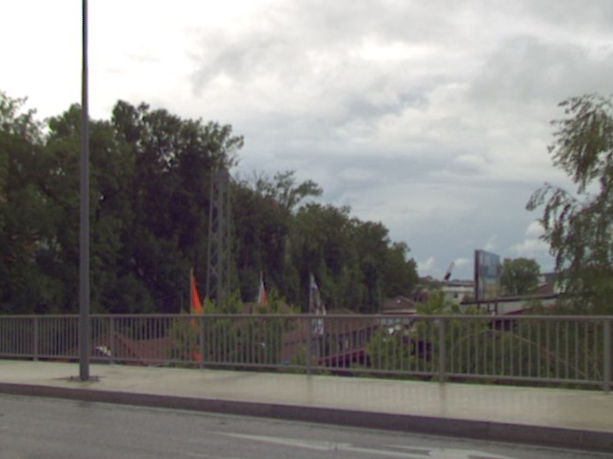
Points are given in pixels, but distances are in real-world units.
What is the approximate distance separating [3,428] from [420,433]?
662 cm

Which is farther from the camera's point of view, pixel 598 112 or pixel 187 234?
pixel 187 234

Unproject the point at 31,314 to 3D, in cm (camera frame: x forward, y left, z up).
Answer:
(5551, 1645, -495)

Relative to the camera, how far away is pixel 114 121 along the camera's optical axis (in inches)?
2840

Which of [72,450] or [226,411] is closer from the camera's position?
[72,450]

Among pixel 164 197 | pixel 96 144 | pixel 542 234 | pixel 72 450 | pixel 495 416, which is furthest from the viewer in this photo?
pixel 164 197

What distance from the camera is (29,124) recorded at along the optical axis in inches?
2438

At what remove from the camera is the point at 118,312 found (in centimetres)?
6961

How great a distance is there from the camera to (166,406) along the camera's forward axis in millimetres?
14969

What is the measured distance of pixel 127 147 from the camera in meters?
71.0

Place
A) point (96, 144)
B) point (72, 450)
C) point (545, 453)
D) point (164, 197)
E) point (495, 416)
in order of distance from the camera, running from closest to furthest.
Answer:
point (545, 453) < point (72, 450) < point (495, 416) < point (96, 144) < point (164, 197)

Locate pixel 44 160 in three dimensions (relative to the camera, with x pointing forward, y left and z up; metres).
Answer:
(67.62, 18.98, 4.89)

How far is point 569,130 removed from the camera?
20.0 m

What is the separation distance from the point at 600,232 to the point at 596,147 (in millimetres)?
1674

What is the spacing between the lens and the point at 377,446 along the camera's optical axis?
442 inches

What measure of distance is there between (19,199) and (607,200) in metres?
46.1

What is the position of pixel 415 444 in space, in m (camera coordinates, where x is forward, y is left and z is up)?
(10.90, -1.23, -2.40)

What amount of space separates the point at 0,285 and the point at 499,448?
48627mm

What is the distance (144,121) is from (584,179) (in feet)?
188

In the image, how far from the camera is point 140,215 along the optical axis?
73.9 meters

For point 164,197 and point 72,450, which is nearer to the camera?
point 72,450

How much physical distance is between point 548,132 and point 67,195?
47.2m

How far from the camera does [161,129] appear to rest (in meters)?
73.8
